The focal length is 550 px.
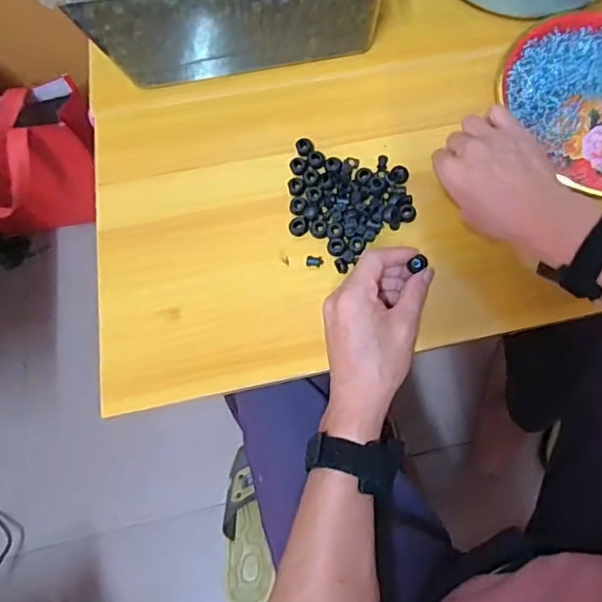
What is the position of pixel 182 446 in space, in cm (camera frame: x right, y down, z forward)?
(-19.5, 24.7, 104.2)

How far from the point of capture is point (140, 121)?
56.5 cm

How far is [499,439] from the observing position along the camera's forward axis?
0.848 m

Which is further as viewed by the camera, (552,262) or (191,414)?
(191,414)

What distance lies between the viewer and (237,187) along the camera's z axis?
53.4 cm

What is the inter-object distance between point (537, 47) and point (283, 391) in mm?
426

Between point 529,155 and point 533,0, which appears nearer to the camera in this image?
point 529,155

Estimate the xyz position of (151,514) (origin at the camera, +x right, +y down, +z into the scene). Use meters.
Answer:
(-0.232, 0.340, 0.993)

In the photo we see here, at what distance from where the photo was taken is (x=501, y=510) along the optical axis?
0.828 m

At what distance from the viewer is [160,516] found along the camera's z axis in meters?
0.996

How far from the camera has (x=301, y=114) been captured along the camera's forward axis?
1.806 ft

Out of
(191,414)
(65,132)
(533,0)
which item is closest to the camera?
(533,0)

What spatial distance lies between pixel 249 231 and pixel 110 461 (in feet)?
2.061

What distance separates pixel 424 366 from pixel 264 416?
455mm

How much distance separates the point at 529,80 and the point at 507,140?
13.5cm

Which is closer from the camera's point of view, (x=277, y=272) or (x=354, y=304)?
(x=354, y=304)

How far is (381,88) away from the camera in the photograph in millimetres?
550

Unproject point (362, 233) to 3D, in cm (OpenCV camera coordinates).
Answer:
(5.8, -6.4, 50.2)

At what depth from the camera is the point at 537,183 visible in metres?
0.402

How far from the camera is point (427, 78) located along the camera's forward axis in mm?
543

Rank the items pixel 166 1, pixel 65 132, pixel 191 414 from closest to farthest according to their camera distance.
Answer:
pixel 166 1
pixel 65 132
pixel 191 414

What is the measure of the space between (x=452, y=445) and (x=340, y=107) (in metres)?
0.585
